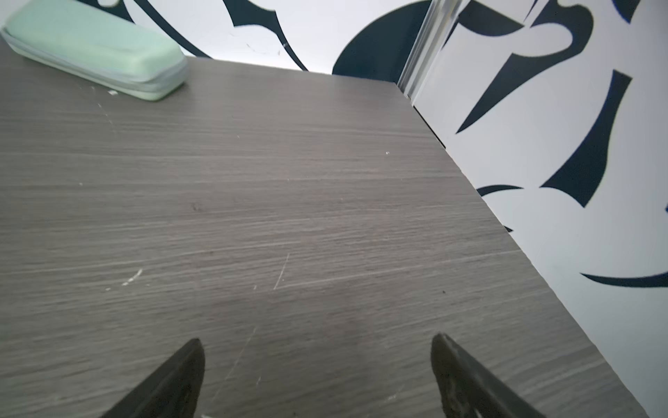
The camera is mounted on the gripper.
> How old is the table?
Can't tell from the photo.
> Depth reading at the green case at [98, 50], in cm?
~22.5 cm
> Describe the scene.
A grey wood-grain tabletop with some scratches and small marks fills most of the view, with a pale mint-green case lying near its far left corner. Behind and to the right are white panels with dark, curving shapes on them. Two dark gripper fingers reach in from the bottom edge.
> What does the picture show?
It shows a mostly bare grey wood-grain table with a pale mint-green case at the far left, seen from above a gripper's dark fingers.
